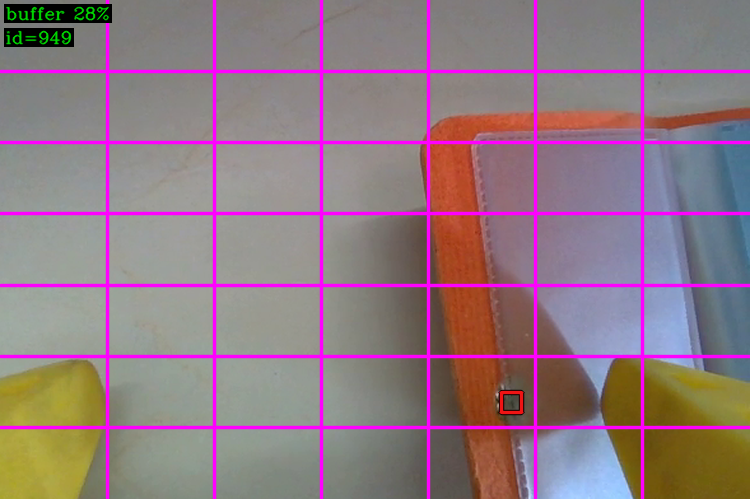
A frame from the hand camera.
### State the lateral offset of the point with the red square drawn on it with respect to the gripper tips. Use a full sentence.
The off-center distance of the point with the red square drawn on it from the gripper centerline is 2.9 cm right.

